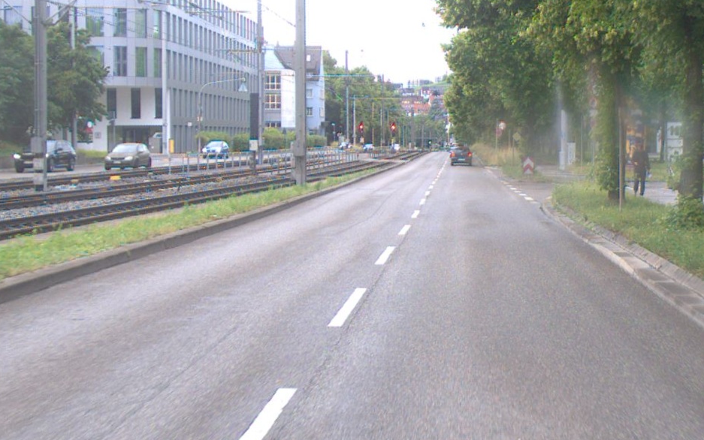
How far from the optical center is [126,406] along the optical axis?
770cm

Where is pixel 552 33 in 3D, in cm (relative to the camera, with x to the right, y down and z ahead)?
(454, -405, 2714)

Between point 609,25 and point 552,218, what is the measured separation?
4.52 m

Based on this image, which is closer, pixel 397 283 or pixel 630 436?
pixel 630 436

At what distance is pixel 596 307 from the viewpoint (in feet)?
40.0

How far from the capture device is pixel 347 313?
1178 centimetres

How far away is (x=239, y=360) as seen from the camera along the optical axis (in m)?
9.11

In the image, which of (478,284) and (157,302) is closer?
(157,302)

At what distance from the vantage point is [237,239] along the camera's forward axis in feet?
68.4

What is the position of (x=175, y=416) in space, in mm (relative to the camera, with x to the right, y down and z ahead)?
(-1021, 1091, 7346)

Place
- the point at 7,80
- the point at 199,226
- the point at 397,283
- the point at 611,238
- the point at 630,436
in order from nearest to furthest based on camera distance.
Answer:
the point at 630,436 → the point at 397,283 → the point at 611,238 → the point at 199,226 → the point at 7,80

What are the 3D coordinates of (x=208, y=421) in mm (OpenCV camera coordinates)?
(-803, 1089, 7123)

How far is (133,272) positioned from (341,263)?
3.00m

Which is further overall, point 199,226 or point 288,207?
point 288,207

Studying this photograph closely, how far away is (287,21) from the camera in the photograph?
40964 millimetres

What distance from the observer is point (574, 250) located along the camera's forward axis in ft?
63.0

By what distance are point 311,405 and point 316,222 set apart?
58.5 ft

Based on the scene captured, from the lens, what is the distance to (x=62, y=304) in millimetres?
12338

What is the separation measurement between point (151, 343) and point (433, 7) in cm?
2005

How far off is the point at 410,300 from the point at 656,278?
3.26m

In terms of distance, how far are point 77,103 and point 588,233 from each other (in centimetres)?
6188

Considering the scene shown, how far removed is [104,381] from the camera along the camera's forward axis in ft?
27.7

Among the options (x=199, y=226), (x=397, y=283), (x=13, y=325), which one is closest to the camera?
(x=13, y=325)
